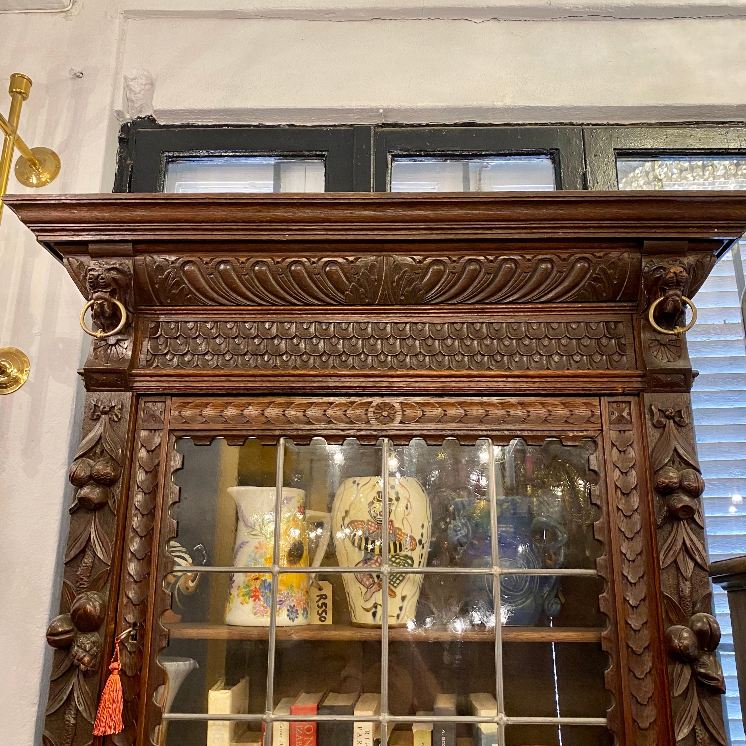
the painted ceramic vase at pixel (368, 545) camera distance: 1.6 meters
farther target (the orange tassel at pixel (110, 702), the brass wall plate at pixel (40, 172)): the brass wall plate
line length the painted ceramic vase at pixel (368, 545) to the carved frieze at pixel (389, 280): 0.4 meters
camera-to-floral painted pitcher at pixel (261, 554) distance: 1.6 meters
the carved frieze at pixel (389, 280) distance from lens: 1.6 meters
